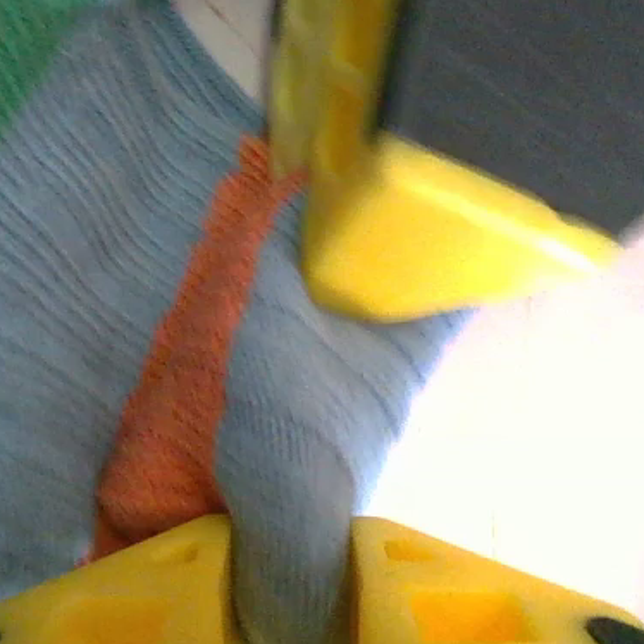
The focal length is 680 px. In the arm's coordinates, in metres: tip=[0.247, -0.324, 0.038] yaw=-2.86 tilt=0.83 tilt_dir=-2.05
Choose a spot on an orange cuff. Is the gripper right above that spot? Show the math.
Orange cuff: pixel (181, 390)
Where the gripper would land: (292, 554)
Error right in the picture ≈ -0.014 m
Error up in the picture ≈ 0.023 m
Picture right, in the arm's axes = (cos(yaw), sin(yaw)) = (cos(-2.86), sin(-2.86)) = (-0.961, -0.278)
Picture up, in the arm's axes = (-sin(yaw), cos(yaw)) = (0.278, -0.961)
Move = error right × picture right + error up × picture up = -0.014 × (-0.961, -0.278) + 0.023 × (0.278, -0.961) = (0.020, -0.018) m
New position = tip + move = (0.247, -0.324) + (0.020, -0.018) = (0.267, -0.342) m
Length of the move = √(0.020² + (-0.018)²) = 0.027 m
Lined up (within 0.02 m)? 0.027 ≥ 0.02, so no
